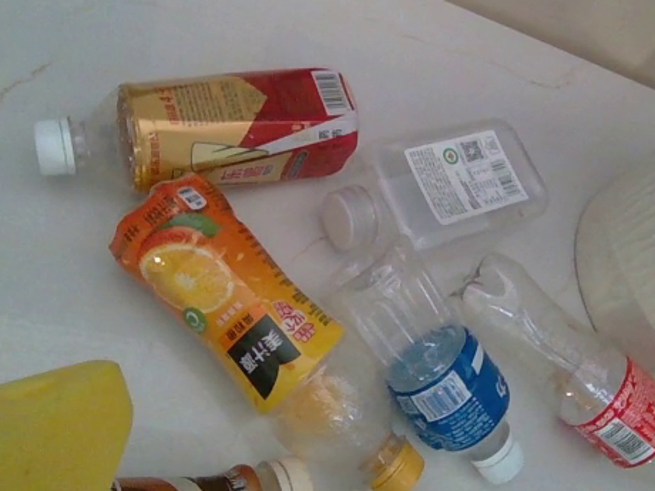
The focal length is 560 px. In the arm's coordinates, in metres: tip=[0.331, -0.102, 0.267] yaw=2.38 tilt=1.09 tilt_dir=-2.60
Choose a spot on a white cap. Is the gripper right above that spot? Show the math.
White cap: at (50, 131)
Where the gripper would land: (203, 485)
Error right in the image ≈ -0.109 m
Error up in the image ≈ 0.160 m
Image right, in the arm's axes = (cos(yaw), sin(yaw)) = (cos(2.38), sin(2.38)) = (-0.724, 0.690)
Image up, in the arm's axes = (-sin(yaw), cos(yaw)) = (-0.690, -0.724)
Move = error right · image right + error up · image up = -0.109 · (-0.724, 0.690) + 0.160 · (-0.690, -0.724) = (-0.031, -0.191) m
New position = tip + move = (0.331, -0.102) + (-0.031, -0.191) = (0.300, -0.293) m
Length of the move = √((-0.031)² + (-0.191)²) = 0.193 m
Lined up (within 0.02 m)? 0.193 ≥ 0.02, so no
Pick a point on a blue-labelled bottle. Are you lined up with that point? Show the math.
Blue-labelled bottle: at (446, 383)
Where the gripper would land: (203, 485)
Error right in the image ≈ 0.116 m
Error up in the image ≈ 0.050 m
Image right, in the arm's axes = (cos(yaw), sin(yaw)) = (cos(2.38), sin(2.38)) = (-0.724, 0.690)
Image up, in the arm's axes = (-sin(yaw), cos(yaw)) = (-0.690, -0.724)
Move = error right · image right + error up · image up = 0.116 · (-0.724, 0.690) + 0.050 · (-0.690, -0.724) = (-0.118, 0.044) m
New position = tip + move = (0.331, -0.102) + (-0.118, 0.044) = (0.213, -0.058) m
Length of the move = √((-0.118)² + 0.044²) = 0.126 m
Lined up (within 0.02 m)? 0.126 ≥ 0.02, so no
